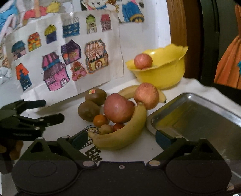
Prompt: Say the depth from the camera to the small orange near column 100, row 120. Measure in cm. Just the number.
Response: 25.0

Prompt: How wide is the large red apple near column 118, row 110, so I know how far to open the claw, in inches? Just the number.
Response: 2.6

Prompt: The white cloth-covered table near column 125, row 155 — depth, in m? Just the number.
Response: 0.193

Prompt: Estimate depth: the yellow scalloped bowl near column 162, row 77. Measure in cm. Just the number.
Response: 28.8

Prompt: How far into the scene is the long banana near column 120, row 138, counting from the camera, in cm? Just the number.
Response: 19.5

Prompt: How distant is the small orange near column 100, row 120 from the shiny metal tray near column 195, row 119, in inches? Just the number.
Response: 9.0

